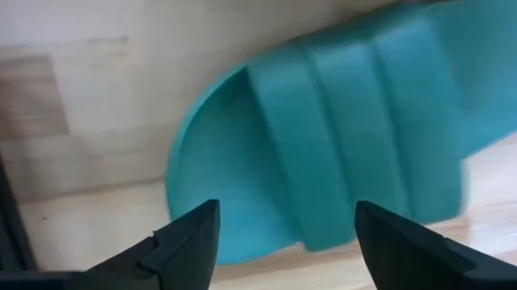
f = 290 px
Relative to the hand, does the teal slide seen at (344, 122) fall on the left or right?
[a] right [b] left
[a]
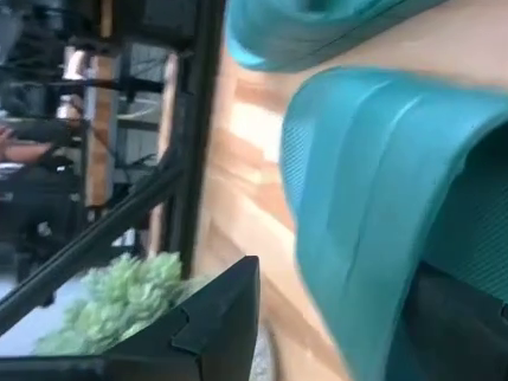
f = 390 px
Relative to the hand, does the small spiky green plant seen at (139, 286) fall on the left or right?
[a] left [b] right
[a]
